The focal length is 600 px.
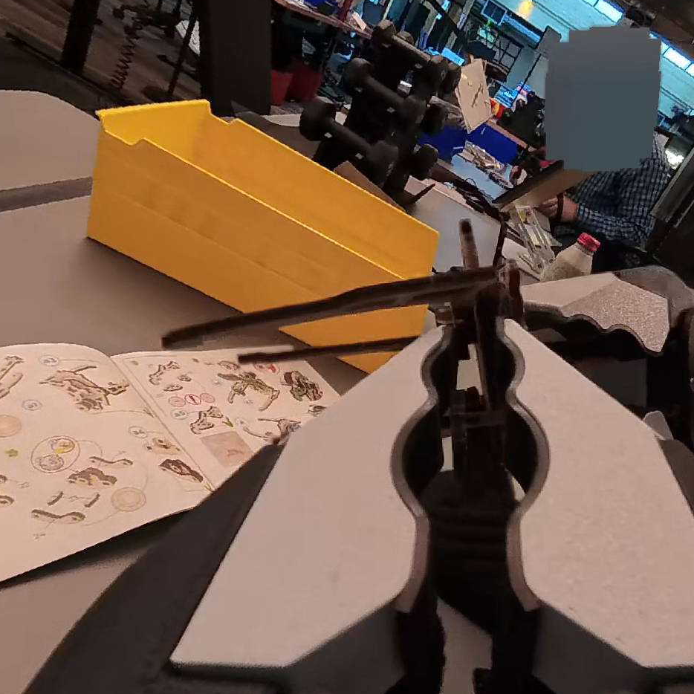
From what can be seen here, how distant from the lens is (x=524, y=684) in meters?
0.30

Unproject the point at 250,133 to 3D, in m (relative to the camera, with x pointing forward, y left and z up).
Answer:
(0.684, 0.088, 0.222)

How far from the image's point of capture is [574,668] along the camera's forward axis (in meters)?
0.06

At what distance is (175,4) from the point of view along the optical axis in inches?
182.68

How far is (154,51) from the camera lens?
4.46m

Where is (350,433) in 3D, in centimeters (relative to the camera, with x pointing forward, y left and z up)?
(9.9, -0.2, -1.4)

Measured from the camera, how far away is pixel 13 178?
588 millimetres

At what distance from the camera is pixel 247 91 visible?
137.7cm

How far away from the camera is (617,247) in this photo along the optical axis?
2.14 meters

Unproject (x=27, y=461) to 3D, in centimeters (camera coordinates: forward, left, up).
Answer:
(32.8, 14.6, -5.7)

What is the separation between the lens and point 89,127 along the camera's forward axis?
2.525 feet

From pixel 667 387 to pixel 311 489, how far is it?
20.3 cm

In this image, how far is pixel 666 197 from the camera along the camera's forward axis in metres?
1.58
